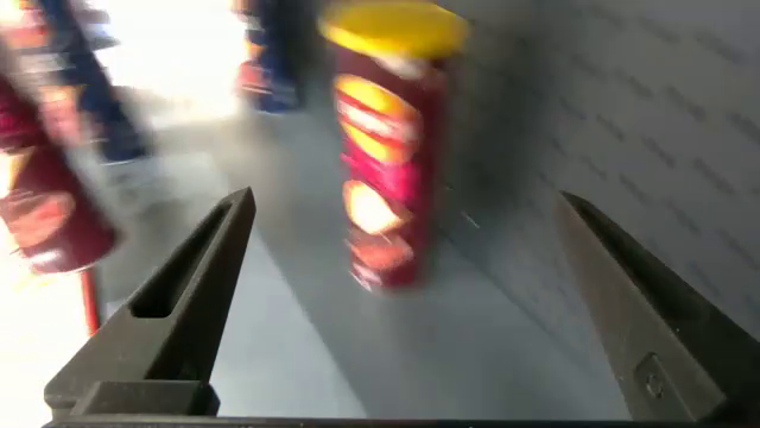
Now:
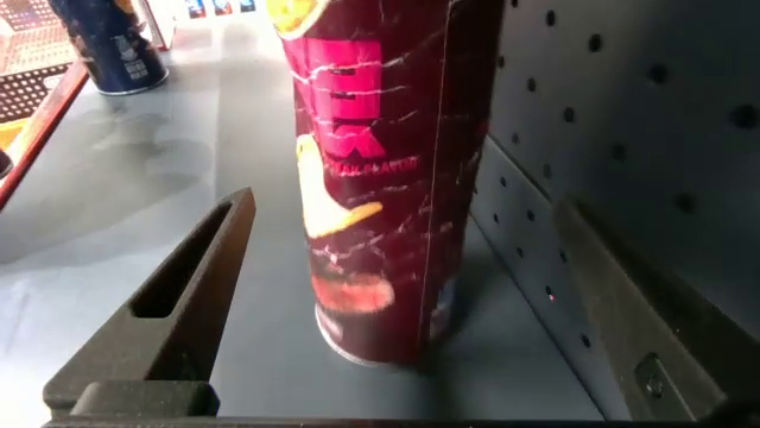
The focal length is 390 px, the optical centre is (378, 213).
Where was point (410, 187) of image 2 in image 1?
[417, 200]
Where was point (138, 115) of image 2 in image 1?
[146, 179]
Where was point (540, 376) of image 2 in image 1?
[475, 281]
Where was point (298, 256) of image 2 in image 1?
[326, 252]
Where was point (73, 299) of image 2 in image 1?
hidden
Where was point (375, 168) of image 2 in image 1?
[405, 195]
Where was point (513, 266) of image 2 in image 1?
[449, 232]
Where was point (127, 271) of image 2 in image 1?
hidden
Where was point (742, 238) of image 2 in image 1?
[532, 198]
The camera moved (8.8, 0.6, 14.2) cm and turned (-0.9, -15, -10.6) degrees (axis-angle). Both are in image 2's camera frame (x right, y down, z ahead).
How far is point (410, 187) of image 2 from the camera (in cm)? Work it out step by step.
In image 1: (417, 200)
Lens distortion: small
Without the rotation = (417, 200) rotated by (0.9, 15, 10.6) degrees = (527, 211)
Parallax in x = 527 − 410 = 117 px
Pixels from centre = 527 − 378 = 149 px
Depth = (focal length × move right − pixels from centre × move ahead) / parallax = (390 × 8.8 − 149 × 14.2) / 117 = (3432 − 2115.8) / 117 = 1316.2 / 117 = 11.2 cm
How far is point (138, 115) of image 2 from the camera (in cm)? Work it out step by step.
In image 1: (146, 179)
Lens distortion: small
Without the rotation = (146, 179) rotated by (0.9, 15, 10.6) degrees = (276, 148)
Parallax in x = 276 − 138 = 138 px
Pixels from centre = 276 − 378 = -102 px
Depth = (focal length × move right − pixels from centre × move ahead) / parallax = (390 × 8.8 − (-102) × 14.2) / 138 = (3432 − (-1448.4)) / 138 = 4880.4 / 138 = 35.4 cm
